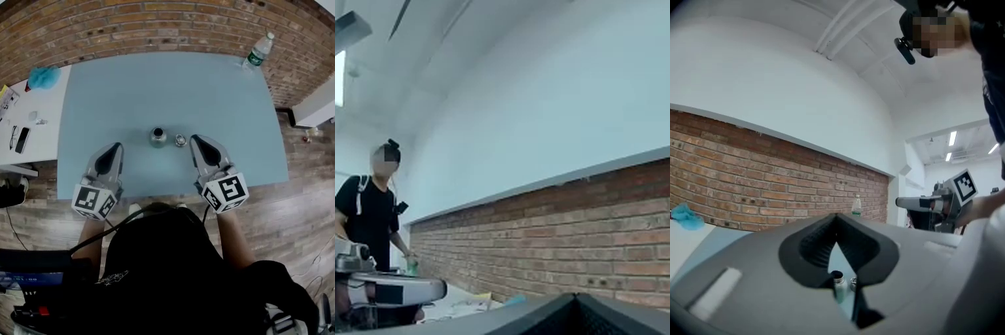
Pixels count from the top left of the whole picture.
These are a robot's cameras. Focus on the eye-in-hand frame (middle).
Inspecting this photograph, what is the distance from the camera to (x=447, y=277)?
5.939 ft

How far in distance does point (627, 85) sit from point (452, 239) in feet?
5.913

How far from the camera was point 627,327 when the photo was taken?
53mm

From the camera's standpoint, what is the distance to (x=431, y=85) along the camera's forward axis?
2802 millimetres

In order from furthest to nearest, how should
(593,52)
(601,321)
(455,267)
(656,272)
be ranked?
(455,267), (593,52), (656,272), (601,321)

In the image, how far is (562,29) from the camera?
114.2 cm

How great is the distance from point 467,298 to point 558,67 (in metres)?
1.470

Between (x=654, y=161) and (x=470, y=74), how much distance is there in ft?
7.396

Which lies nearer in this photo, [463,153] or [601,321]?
[601,321]

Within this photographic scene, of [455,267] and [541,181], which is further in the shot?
[455,267]

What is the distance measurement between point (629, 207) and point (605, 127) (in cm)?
31.7

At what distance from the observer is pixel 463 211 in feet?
5.854

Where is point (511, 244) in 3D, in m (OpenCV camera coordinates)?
(0.037, 0.442, 1.137)

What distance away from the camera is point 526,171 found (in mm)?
991

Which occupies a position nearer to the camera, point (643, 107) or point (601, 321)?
point (601, 321)

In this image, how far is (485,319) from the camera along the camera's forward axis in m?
0.076

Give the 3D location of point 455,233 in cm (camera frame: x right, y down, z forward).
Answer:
(-43.6, 56.7, 183.6)

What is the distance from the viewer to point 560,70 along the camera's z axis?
3.310 ft

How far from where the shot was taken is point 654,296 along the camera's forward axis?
44.5 centimetres

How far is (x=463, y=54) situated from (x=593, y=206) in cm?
217.5

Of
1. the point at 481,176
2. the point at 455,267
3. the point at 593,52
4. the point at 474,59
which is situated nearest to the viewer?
the point at 593,52

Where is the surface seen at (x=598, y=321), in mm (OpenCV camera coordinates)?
(38, 68, 67)

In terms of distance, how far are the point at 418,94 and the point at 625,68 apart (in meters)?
2.910
